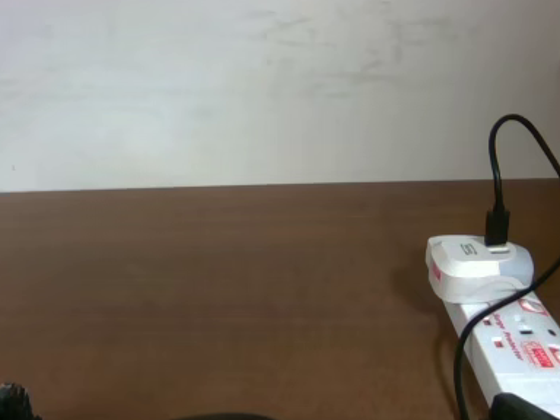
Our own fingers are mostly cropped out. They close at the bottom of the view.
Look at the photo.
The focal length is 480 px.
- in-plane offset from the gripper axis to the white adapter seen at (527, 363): right by 16.5 cm, then down by 12.3 cm
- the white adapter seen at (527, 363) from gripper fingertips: 26.4 cm
